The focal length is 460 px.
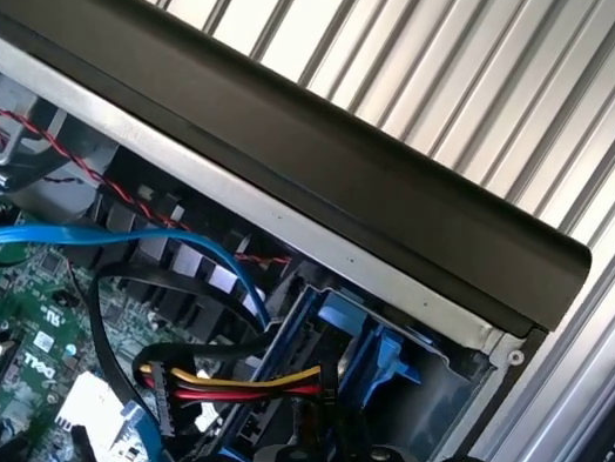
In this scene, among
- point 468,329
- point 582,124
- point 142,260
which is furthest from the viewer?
point 582,124

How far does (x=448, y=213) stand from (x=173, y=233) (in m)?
0.12

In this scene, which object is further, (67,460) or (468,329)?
(67,460)

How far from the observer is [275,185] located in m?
0.15

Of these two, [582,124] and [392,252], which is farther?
[582,124]

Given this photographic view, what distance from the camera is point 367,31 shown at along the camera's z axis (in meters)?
0.32

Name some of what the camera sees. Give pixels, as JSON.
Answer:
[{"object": "blue data cable", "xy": [93, 234]}]

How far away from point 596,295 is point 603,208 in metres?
0.06

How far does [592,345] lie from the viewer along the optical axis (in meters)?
0.31

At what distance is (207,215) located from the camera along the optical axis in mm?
224

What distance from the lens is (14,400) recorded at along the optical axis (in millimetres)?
329

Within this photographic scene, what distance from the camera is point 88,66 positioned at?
6.29 inches

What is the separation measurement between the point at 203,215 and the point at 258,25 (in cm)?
17.1

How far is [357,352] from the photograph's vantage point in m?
0.20

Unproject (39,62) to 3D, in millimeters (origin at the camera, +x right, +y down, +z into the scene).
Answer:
(-96, -60, 162)

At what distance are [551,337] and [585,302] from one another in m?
0.03

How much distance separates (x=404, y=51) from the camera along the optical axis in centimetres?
31.7

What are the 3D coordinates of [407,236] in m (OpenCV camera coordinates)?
(0.032, 0.002, 0.150)
